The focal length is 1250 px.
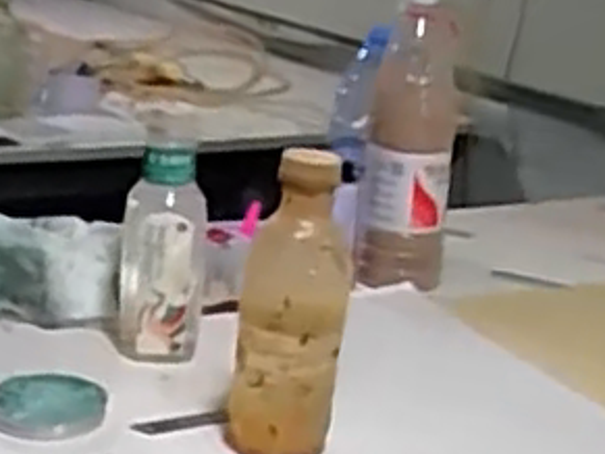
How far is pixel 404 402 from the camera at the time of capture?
3.030ft

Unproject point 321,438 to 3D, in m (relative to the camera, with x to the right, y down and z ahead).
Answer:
(0.013, 0.142, 0.839)

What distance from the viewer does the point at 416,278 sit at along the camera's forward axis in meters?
1.23

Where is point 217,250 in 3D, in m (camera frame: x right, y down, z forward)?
(-0.080, 0.022, 1.167)

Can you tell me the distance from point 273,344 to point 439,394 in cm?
17.6

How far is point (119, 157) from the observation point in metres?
1.67

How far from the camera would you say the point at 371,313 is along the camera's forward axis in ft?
3.69

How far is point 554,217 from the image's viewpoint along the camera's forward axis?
1646mm

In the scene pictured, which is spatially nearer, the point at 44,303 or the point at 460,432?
the point at 460,432

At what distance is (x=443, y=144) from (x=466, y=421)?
407 mm

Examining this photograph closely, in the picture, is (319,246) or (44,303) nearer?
(319,246)

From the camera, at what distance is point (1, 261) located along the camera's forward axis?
105.5 centimetres

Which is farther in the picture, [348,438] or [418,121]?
[418,121]

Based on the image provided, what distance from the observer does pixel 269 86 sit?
2205mm

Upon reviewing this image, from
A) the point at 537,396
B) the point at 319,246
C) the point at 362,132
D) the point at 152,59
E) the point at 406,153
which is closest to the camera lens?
the point at 319,246

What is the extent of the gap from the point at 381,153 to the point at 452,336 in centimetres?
23.4

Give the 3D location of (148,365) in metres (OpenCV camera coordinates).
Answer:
(-0.120, 0.108, 0.978)

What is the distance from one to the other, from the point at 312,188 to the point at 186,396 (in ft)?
0.66

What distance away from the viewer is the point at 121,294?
1.01m

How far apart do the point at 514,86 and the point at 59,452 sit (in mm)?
1339

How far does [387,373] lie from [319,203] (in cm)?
23.4

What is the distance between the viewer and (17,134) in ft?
5.80

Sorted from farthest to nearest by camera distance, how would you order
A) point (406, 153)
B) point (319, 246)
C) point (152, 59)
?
point (152, 59) > point (406, 153) > point (319, 246)
